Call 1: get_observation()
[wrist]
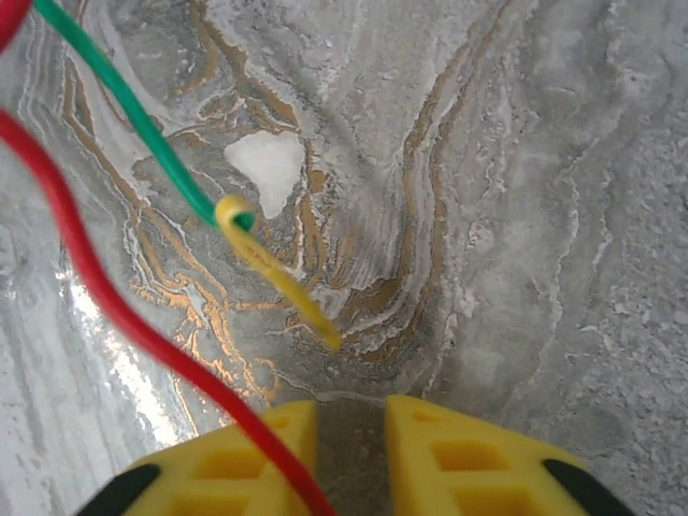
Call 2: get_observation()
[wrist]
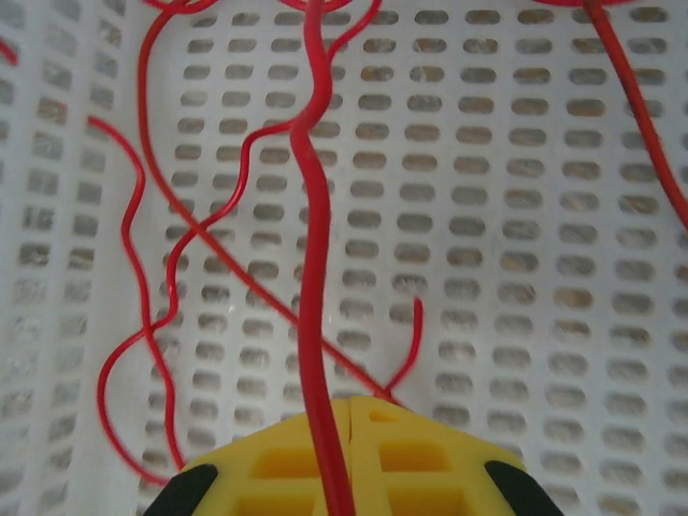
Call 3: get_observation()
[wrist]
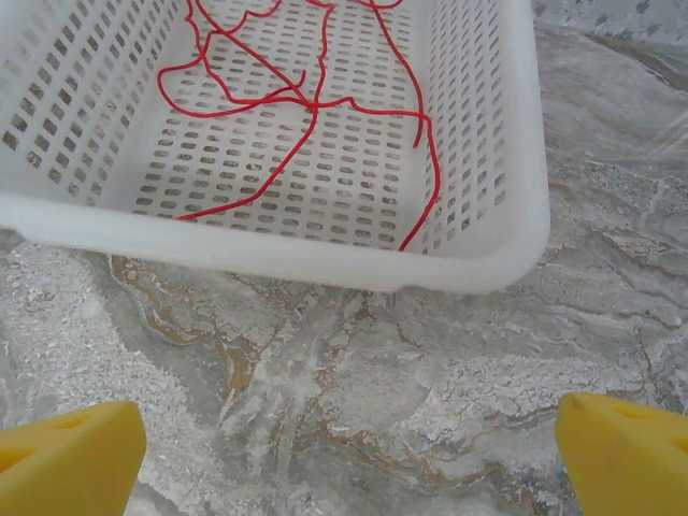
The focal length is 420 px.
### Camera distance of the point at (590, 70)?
37.3 cm

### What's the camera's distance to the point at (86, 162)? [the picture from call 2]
12.9 cm

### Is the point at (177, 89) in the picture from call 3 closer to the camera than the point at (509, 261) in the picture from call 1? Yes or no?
no

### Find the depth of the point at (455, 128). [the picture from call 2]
12.8 cm

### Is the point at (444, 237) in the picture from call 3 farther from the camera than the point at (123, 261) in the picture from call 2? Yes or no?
yes

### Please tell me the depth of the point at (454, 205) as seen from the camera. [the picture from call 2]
12.7 cm

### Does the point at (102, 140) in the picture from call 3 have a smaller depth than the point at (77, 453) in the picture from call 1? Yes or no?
no

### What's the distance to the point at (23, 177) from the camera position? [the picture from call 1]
10.5 cm

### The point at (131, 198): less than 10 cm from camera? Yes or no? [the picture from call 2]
no

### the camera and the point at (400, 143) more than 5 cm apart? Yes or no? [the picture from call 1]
yes

